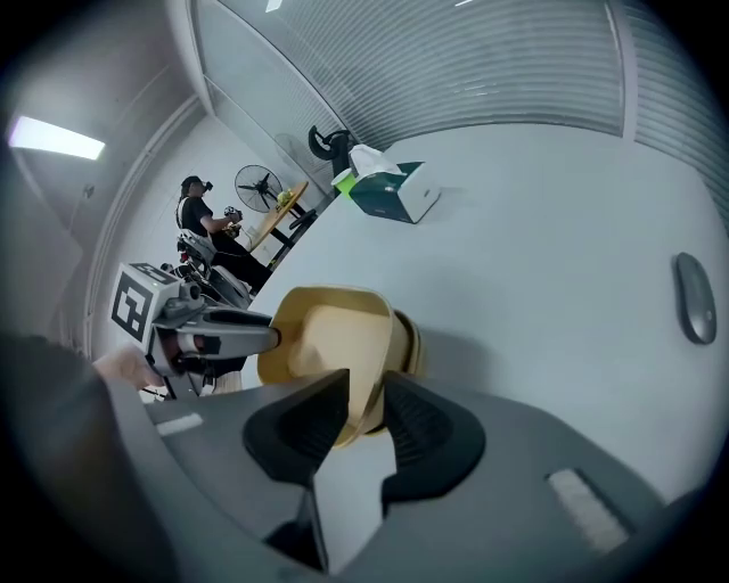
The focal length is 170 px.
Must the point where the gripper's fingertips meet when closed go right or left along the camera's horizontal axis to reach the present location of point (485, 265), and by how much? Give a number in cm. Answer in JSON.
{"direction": "right", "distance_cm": 14.5}

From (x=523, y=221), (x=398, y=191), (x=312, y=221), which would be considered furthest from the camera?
(x=312, y=221)

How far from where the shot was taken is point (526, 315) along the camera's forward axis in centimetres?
12.9

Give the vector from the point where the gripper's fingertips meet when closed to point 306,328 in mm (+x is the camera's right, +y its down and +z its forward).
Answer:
(-64, -7, 84)

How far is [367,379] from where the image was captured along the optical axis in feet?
0.434

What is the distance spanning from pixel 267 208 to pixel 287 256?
8.056 feet

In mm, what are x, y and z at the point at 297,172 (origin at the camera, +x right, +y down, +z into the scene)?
(-813, -1357, 1699)

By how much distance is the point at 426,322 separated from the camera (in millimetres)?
189

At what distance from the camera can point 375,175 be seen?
272mm

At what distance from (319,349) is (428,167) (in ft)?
1.019

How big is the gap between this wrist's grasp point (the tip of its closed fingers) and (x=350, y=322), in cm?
6.2

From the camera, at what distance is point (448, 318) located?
6.97 inches

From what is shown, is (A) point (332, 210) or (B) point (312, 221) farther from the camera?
(B) point (312, 221)

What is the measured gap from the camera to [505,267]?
0.534ft

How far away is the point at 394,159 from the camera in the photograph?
19.82 inches

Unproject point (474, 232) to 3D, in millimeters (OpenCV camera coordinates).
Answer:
(145, -76, 206)

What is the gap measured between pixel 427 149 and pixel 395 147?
0.773 ft

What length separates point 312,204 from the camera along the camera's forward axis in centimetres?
231.2

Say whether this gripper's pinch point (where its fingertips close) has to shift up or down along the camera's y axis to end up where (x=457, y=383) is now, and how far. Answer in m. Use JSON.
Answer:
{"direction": "down", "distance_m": 0.036}

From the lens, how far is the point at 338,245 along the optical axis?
39.3 centimetres

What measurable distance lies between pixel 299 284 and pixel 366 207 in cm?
24.1

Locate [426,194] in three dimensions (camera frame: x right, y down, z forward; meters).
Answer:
(0.099, -0.161, 0.262)

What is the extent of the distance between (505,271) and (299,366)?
0.815 feet

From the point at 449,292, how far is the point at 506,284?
2.51 inches

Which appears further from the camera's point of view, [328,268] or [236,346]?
[328,268]

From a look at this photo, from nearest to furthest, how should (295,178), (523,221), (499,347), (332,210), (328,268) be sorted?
(499,347)
(523,221)
(328,268)
(332,210)
(295,178)

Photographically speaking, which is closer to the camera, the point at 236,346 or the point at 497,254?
the point at 236,346
